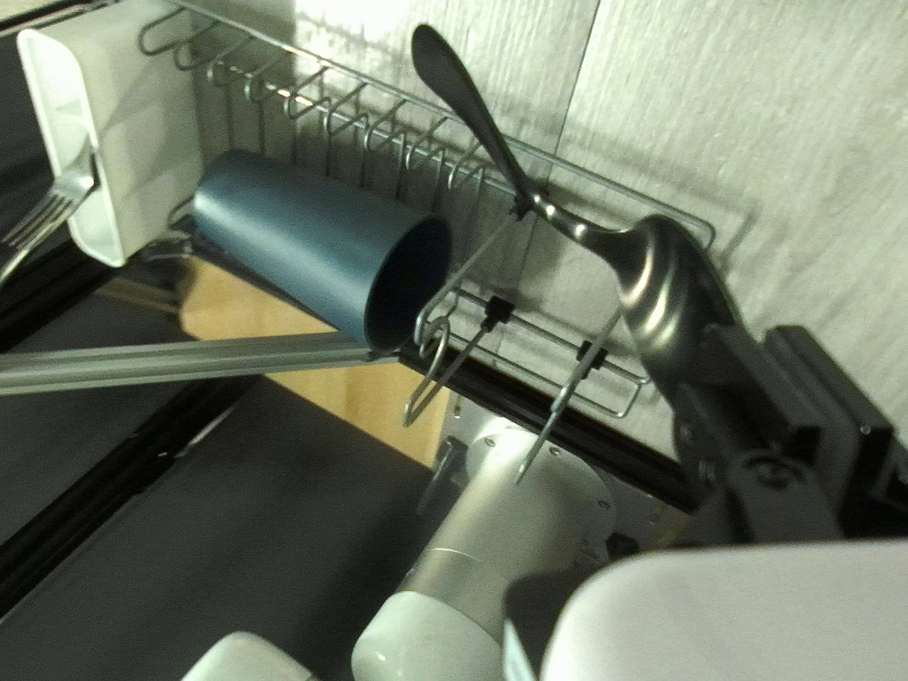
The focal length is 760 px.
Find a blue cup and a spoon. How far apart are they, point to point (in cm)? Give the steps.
Blue cup: at (339, 244), depth: about 42.4 cm
Spoon: at (684, 302), depth: about 16.0 cm
Gap in the image plane: about 12.7 cm
Depth gap = 42.4 - 16.0 = 26.4 cm
Total distance = sqrt(gap in the image plane^2 + depth gap^2) = sqrt(12.7^2 + 26.4^2) = 29.3 cm
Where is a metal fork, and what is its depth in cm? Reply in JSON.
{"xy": [74, 184], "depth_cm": 45.7}
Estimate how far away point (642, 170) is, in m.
0.405
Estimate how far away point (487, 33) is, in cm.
39.6
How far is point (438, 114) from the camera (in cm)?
43.9
